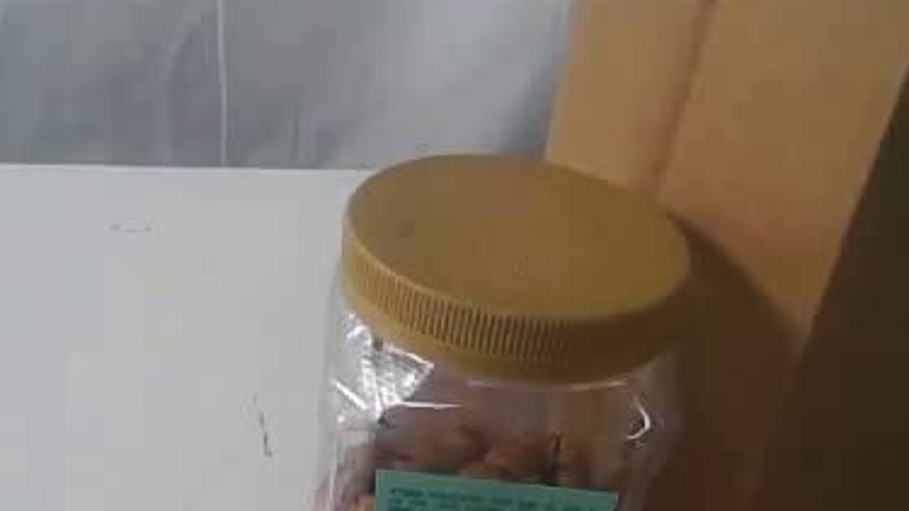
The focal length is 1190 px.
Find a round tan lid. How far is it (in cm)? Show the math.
Position in the image: (507, 267)
Edge pixels: (345, 227), (674, 309)
Apparent size = √((674 − 345)² + (309 − 227)²) = 339 px
Real size ≈ 7.6 cm
Depth = focal length × real size / apparent size = 1190 × 7.6 / 339 = 26.7 cm
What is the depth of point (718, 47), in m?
0.312
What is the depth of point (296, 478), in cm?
46.9
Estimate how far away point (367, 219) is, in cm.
28.1
